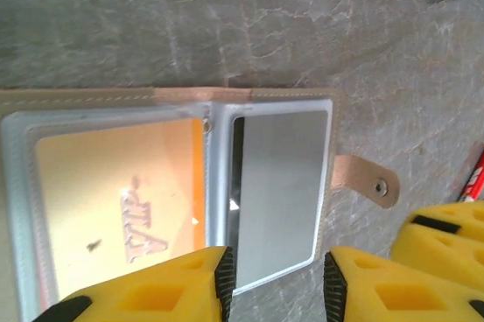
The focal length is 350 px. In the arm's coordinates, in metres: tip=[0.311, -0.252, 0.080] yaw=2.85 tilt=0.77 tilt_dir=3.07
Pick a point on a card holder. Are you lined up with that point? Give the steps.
Card holder: pixel (265, 142)
Where the gripper would land, going straight down: (180, 195)
Gap right in the picture ~ 0.044 m
Gap up in the picture ~ 0.011 m
Picture right, in the arm's axes = (cos(yaw), sin(yaw)) = (cos(2.85), sin(2.85)) = (-0.958, 0.287)
Picture up, in the arm's axes = (-sin(yaw), cos(yaw)) = (-0.287, -0.958)
Move = gap right * picture right + gap up * picture up = 0.044 * (-0.958, 0.287) + 0.011 * (-0.287, -0.958) = (-0.045, 0.002) m
Goal = tip + move = (0.311, -0.252) + (-0.045, 0.002) = (0.266, -0.250) m
Length of the move = sqrt((-0.045)**2 + 0.002**2) = 0.045 m
Lined up (within 0.02 m)? 0.045 >= 0.02, so no
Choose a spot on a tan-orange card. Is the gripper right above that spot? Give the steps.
Tan-orange card: pixel (123, 188)
Where the gripper would land, going straight down: (180, 195)
Gap right in the picture ~ -0.020 m
Gap up in the picture ~ 0.010 m
Picture right, in the arm's axes = (cos(yaw), sin(yaw)) = (cos(2.85), sin(2.85)) = (-0.958, 0.287)
Picture up, in the arm's axes = (-sin(yaw), cos(yaw)) = (-0.287, -0.958)
Move = gap right * picture right + gap up * picture up = -0.020 * (-0.958, 0.287) + 0.010 * (-0.287, -0.958) = (0.016, -0.015) m
Goal = tip + move = (0.311, -0.252) + (0.016, -0.015) = (0.327, -0.267) m
Length of the move = sqrt(0.016**2 + (-0.015)**2) = 0.022 m
Lined up (within 0.02 m)? 0.022 >= 0.02, so no
